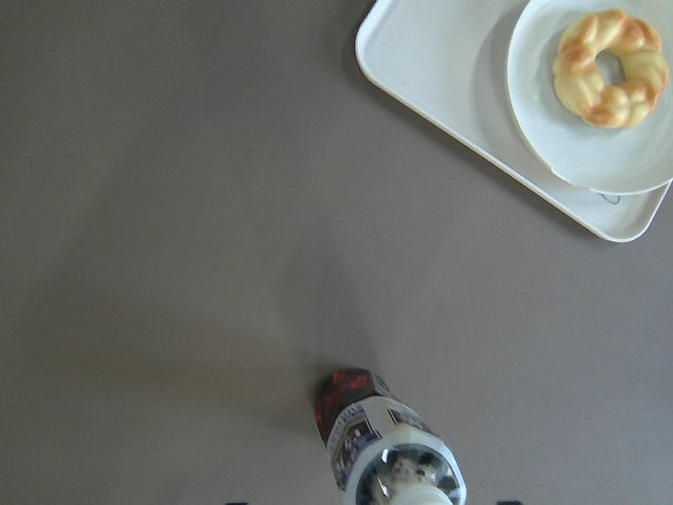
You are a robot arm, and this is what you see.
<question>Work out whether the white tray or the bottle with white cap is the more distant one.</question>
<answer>The white tray.</answer>
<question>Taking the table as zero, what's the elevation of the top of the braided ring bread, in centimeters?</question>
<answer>3 cm.</answer>
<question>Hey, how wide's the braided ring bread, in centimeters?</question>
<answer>10 cm.</answer>
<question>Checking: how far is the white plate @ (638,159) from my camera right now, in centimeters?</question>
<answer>44 cm.</answer>
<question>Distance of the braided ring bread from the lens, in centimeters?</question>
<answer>41 cm.</answer>
